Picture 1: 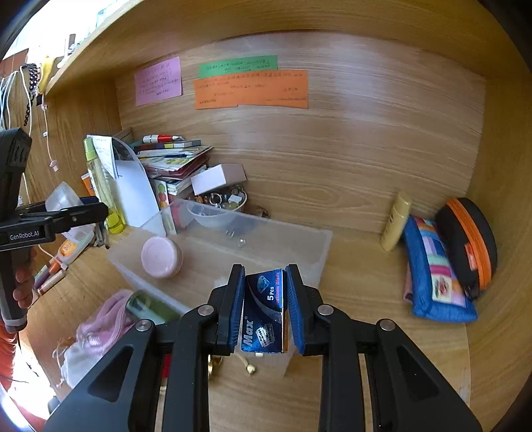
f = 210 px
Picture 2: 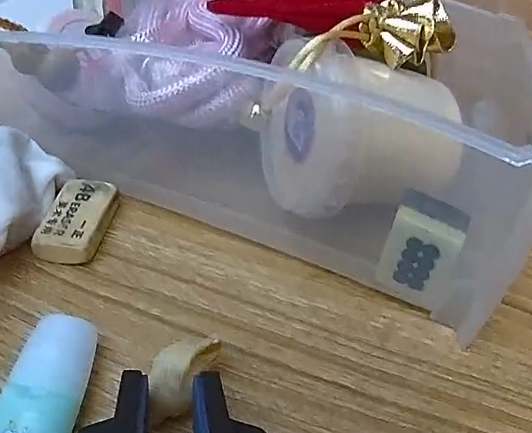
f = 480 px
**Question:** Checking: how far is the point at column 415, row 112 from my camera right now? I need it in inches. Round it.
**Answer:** 5 inches

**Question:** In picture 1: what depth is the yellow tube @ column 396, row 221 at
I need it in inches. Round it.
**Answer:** 11 inches

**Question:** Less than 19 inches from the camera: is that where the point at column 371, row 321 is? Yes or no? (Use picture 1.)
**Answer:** Yes

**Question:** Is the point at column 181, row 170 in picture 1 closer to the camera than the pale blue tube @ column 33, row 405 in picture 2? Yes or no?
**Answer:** No

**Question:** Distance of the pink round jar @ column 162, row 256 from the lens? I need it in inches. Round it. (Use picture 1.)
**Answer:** 10 inches

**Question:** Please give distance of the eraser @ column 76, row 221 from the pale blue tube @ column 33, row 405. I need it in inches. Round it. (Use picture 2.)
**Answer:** 3 inches

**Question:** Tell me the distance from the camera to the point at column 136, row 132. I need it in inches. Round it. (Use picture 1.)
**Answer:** 16 inches

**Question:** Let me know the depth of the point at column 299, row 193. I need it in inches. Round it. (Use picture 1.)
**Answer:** 14 inches

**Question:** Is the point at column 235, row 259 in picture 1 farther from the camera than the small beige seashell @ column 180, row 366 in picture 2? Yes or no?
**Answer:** Yes

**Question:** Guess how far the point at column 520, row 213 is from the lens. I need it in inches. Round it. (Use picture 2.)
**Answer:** 5 inches

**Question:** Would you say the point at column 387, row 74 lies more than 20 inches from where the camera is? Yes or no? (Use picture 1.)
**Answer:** No

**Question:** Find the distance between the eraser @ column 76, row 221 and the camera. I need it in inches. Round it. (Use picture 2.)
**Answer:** 7 inches

